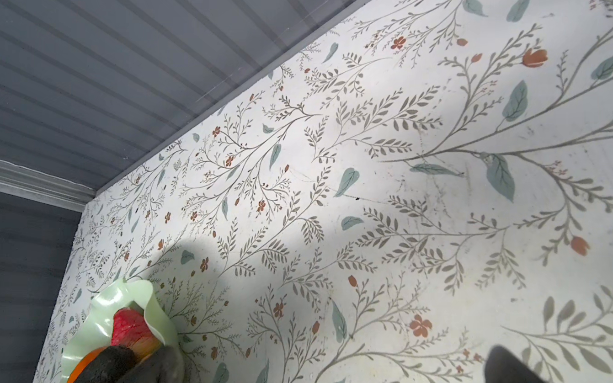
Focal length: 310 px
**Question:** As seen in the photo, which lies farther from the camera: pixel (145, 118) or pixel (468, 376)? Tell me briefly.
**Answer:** Between pixel (145, 118) and pixel (468, 376), the more distant from the lens is pixel (145, 118).

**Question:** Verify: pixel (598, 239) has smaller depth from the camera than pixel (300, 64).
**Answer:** Yes

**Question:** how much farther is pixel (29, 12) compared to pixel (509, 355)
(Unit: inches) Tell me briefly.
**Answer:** The distance from the camera to pixel (29, 12) exceeds that to pixel (509, 355) by 13.4in.

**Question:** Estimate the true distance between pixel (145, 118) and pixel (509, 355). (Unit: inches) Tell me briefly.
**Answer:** As the crow flies, pixel (145, 118) to pixel (509, 355) is 25.5in.

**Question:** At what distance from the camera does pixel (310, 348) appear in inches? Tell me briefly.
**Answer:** Seen from the camera, pixel (310, 348) lies at a depth of 10.3in.

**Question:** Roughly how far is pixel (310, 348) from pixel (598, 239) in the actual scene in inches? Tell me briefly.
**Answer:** As the crow flies, pixel (310, 348) to pixel (598, 239) is 8.5in.

